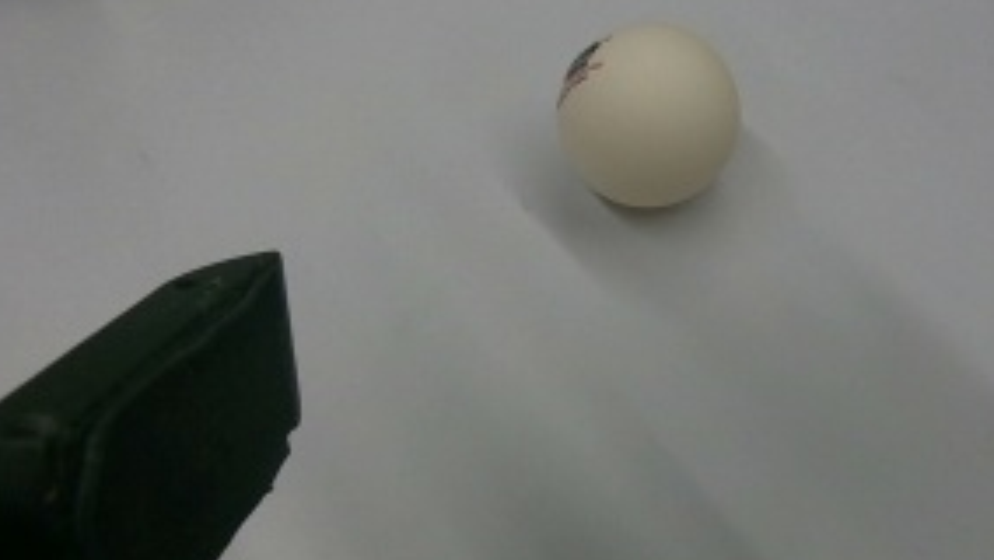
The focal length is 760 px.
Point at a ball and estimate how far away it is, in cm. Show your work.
Position in the image: (649, 117)
Opposite edges: (558, 117), (740, 117)
Span in the image = 740 − 558 = 182 px
Physical span ≈ 3.8 cm
Depth = focal length × physical span ÷ span in the image = 760 × 3.8 ÷ 182 = 15.9 cm
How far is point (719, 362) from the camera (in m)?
0.157
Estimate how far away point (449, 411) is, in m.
0.149
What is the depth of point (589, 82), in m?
0.153
